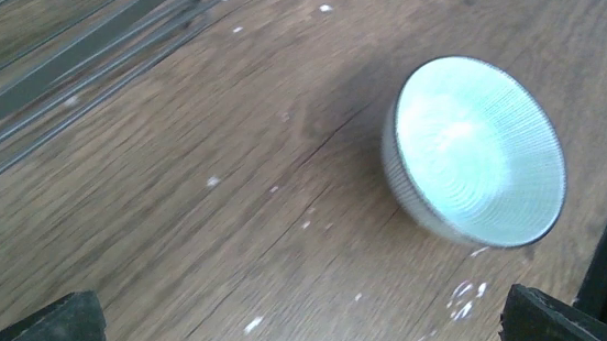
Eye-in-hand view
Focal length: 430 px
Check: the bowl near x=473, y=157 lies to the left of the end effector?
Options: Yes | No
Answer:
No
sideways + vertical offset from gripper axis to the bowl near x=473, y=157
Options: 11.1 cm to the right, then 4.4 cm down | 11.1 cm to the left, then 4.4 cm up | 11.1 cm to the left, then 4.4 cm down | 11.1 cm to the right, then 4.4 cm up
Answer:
11.1 cm to the right, then 4.4 cm down
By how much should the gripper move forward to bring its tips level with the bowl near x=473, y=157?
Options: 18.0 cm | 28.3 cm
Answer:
18.0 cm
